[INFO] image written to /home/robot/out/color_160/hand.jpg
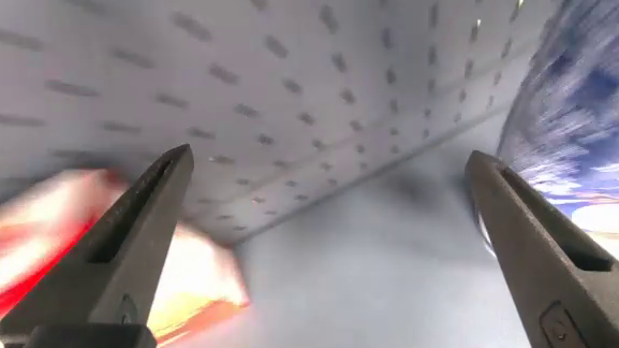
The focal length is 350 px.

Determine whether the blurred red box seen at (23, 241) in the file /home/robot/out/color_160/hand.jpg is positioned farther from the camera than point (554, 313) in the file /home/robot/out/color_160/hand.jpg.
Yes.

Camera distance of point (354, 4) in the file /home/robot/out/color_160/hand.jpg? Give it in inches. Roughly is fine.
Roughly 6 inches.

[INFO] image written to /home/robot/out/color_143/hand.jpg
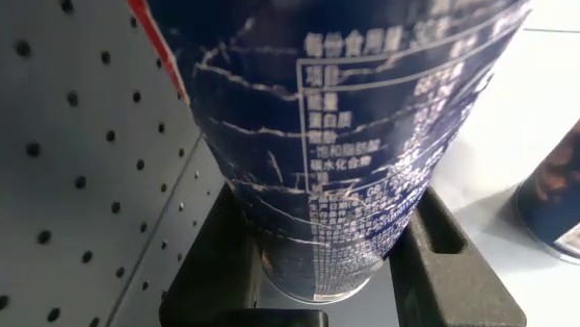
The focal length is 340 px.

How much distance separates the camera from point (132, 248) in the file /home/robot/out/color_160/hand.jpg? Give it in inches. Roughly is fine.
Roughly 3 inches.

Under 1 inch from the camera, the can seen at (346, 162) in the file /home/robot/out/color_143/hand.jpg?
No.

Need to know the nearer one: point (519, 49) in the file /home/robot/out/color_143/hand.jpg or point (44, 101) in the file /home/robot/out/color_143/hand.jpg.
Point (44, 101) in the file /home/robot/out/color_143/hand.jpg.

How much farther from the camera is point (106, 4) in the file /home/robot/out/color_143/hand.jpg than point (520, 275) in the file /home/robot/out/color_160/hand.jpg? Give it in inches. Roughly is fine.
2 inches.

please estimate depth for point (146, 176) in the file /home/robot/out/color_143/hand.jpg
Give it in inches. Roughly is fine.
Roughly 7 inches.

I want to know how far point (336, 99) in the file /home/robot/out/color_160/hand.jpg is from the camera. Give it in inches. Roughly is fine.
Roughly 7 inches.

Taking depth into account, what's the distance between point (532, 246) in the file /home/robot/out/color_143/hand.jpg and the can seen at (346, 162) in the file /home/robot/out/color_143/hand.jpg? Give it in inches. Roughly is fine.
Roughly 9 inches.

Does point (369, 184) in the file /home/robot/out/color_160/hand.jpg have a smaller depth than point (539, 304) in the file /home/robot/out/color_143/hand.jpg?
No.

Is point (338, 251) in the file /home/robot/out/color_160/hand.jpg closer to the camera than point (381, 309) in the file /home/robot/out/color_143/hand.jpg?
No.

